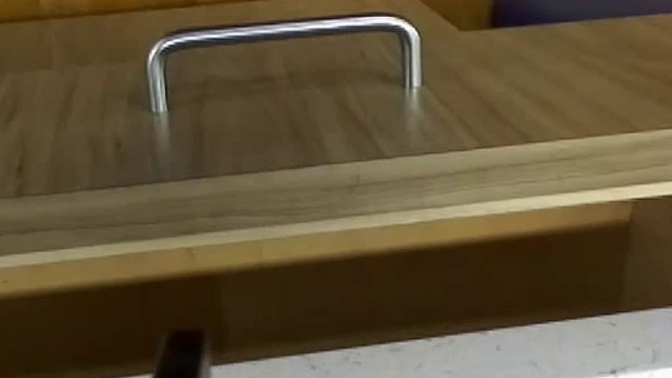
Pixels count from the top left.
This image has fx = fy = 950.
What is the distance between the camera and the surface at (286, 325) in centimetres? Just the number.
45.8
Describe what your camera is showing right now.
A brown wood-grain panel with a shiny, U-shaped metal handle fills the upper part of the view. Below its edge is a shadowy brown opening, with a pale, speckled surface along the bottom right. A blurry dark object pokes in at the bottom edge, and it may be part of the gripper.
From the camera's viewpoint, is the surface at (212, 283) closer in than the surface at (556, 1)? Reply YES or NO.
YES
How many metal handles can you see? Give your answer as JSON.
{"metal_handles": 1}
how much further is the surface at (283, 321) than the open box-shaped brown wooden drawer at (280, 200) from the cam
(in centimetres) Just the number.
13.9
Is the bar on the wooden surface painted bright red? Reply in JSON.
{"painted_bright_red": false, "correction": "The bar is shiny silver and looks like bare metal."}
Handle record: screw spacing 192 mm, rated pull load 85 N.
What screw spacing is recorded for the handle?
The recorded screw spacing is 192 mm.
